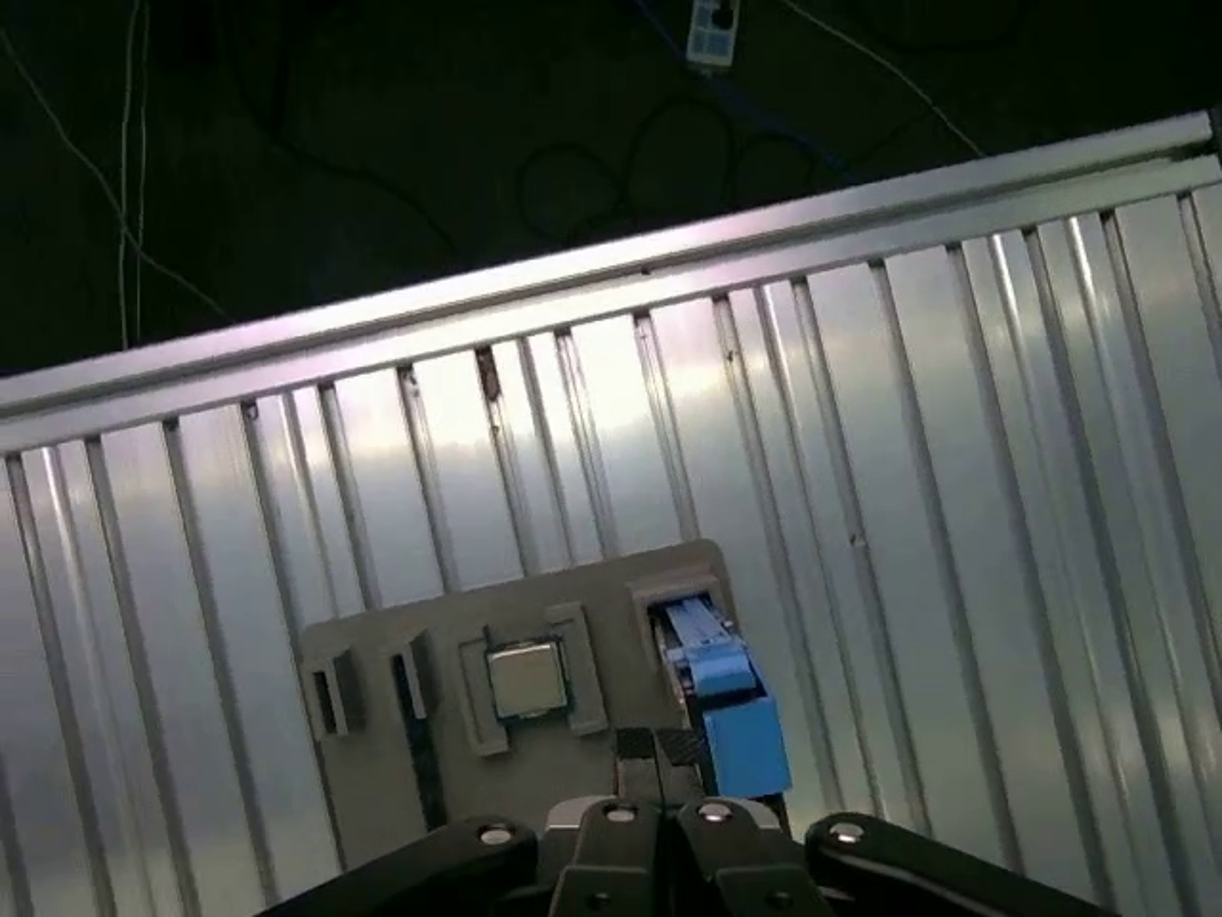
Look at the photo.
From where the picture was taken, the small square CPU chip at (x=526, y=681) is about 14 inches away.
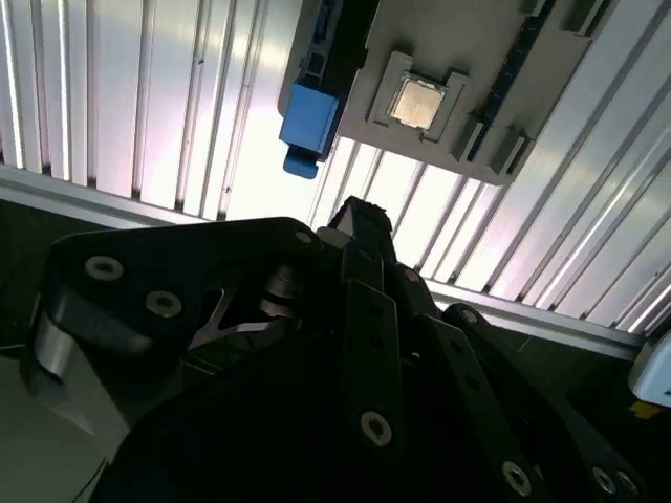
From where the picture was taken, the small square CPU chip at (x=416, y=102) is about 12 inches away.
